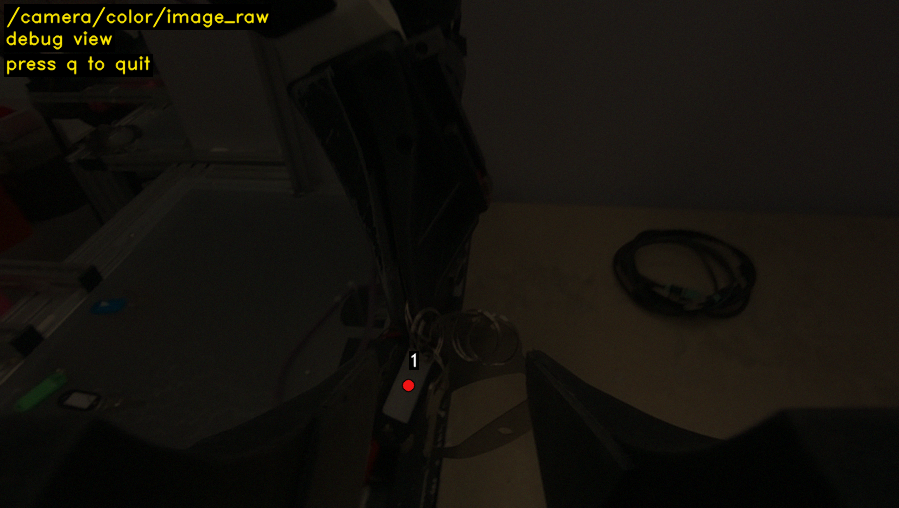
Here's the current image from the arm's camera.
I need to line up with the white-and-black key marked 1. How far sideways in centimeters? left: 1.9 cm
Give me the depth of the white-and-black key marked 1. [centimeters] 19.8 cm
